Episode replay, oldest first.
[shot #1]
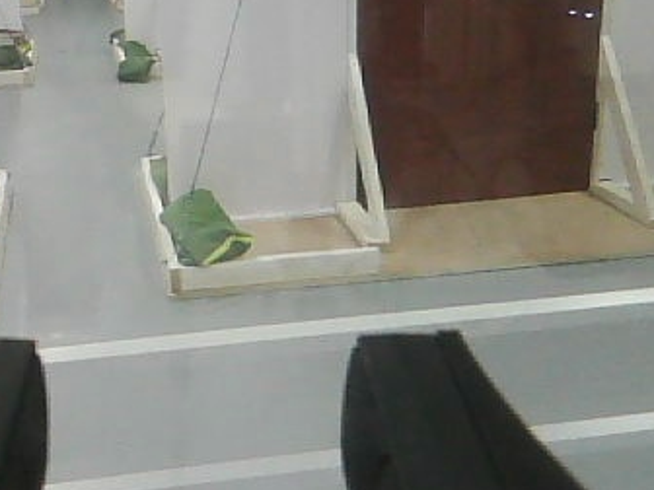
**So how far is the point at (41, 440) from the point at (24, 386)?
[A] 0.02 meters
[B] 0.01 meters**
B

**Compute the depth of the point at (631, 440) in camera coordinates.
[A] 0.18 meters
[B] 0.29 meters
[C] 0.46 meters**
C

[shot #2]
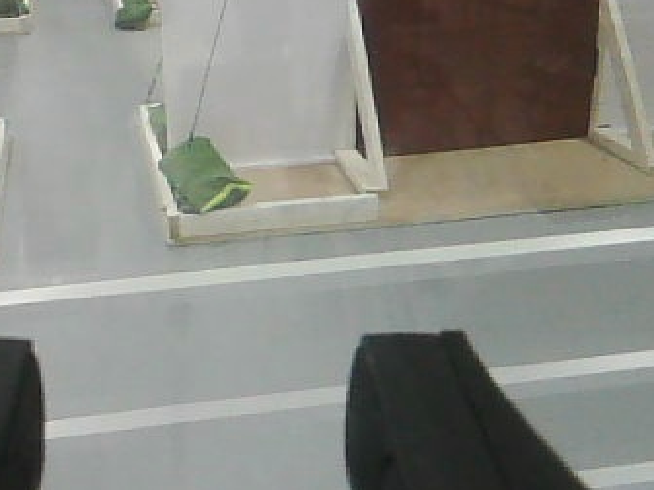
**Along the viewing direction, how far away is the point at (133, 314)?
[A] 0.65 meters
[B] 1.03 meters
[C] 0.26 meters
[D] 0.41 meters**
D

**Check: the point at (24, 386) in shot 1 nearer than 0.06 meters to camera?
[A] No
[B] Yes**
A

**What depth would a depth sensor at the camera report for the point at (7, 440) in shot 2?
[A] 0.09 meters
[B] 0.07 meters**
A

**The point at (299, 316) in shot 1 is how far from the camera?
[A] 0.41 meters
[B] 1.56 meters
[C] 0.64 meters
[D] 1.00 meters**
A

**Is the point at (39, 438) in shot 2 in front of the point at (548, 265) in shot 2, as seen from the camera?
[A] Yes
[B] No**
A

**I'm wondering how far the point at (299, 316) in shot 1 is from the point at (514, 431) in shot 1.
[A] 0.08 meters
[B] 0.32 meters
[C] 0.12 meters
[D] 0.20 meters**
B

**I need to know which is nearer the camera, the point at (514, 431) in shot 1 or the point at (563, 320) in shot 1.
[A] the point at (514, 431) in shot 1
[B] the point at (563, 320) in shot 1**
A

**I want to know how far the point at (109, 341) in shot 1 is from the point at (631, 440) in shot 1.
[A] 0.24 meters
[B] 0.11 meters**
A

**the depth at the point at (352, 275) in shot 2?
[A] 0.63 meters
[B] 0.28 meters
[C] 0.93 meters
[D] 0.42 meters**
D

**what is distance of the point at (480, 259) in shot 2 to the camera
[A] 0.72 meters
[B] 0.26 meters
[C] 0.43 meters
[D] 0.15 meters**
C

